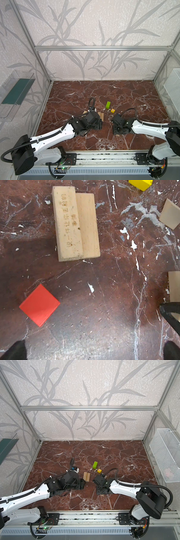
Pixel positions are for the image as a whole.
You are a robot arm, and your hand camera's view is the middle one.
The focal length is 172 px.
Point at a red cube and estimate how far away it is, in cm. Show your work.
Location: (39, 305)
Edge pixels: (29, 295), (50, 315)
Apparent size = √((50 - 29)² + (315 - 295)²) = 29 px
Physical size ≈ 3.0 cm
Depth = focal length × physical size / apparent size = 172 × 3.0 / 29 = 17.8 cm
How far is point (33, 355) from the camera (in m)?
0.19
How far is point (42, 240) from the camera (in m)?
0.21
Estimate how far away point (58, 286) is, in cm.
20.6
